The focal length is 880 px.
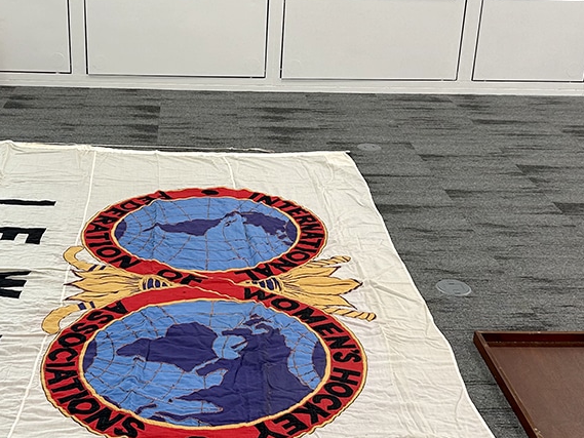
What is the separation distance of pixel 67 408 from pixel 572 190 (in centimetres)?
327

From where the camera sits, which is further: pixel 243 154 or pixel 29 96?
pixel 29 96

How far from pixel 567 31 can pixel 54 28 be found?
376 cm

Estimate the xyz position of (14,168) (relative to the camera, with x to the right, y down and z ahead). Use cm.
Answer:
(-150, -27, 466)

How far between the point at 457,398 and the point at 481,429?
0.56 ft

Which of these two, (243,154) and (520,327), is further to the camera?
(243,154)

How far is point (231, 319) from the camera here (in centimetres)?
327

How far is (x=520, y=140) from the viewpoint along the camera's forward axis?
5816 millimetres

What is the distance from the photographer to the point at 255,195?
4488mm

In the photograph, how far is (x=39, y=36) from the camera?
248 inches

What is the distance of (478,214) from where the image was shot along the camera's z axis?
451cm

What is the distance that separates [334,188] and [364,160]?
62 cm

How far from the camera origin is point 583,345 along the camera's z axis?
3.35m

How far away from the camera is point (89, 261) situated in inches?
144

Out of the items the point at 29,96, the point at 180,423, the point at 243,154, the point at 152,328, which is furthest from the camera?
the point at 29,96

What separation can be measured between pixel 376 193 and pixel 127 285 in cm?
170

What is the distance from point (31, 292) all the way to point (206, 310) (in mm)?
702

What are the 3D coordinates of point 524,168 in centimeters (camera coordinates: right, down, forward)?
(135, -29, 527)

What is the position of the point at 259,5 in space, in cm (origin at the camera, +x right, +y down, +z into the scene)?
(-24, -153, 642)

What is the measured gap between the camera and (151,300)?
132 inches

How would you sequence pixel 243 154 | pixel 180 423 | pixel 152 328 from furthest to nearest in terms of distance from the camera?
1. pixel 243 154
2. pixel 152 328
3. pixel 180 423

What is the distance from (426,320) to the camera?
133 inches

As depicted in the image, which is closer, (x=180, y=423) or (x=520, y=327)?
(x=180, y=423)
